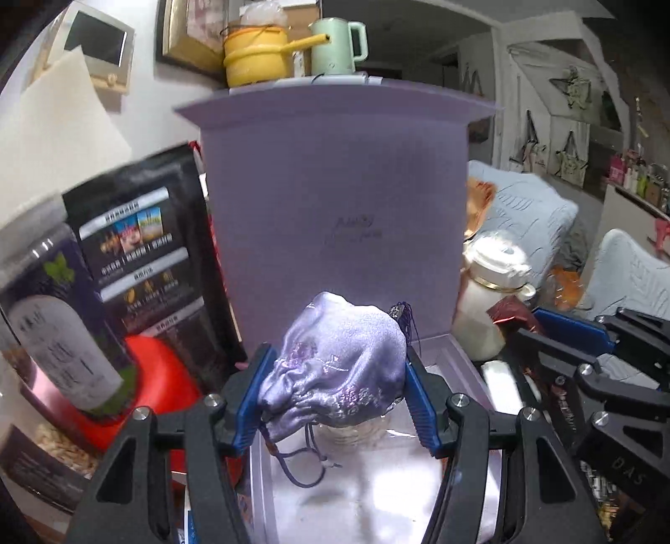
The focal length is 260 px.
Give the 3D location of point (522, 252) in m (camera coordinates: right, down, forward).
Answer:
(0.215, -0.035, 0.234)

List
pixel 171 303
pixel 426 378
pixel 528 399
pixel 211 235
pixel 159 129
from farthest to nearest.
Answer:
1. pixel 159 129
2. pixel 528 399
3. pixel 211 235
4. pixel 171 303
5. pixel 426 378

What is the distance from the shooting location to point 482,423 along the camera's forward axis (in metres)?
0.058

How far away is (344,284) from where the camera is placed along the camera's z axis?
0.220m

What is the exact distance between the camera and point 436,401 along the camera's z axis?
7.3 cm

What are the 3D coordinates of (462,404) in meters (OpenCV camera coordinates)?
(0.041, 0.039, 0.068)

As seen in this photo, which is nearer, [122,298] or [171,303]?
[122,298]

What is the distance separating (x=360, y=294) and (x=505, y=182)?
63.7 cm

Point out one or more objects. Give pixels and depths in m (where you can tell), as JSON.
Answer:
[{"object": "lilac embroidered drawstring pouch", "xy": [335, 368], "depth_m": 0.083}, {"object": "black snack bag", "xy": [138, 251], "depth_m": 0.160}, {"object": "open lilac gift box", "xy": [335, 201], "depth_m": 0.189}, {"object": "clear jar", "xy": [46, 326]}]

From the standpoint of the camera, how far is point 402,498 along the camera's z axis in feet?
0.547

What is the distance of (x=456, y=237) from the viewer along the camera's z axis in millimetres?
217

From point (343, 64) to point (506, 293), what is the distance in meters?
0.843

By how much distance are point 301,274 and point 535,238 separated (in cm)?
53.5

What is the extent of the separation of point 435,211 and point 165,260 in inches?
9.07

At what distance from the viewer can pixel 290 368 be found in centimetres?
8.5

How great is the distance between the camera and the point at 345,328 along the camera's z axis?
90 millimetres

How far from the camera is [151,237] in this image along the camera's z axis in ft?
0.543

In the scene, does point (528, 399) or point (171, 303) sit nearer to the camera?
point (171, 303)
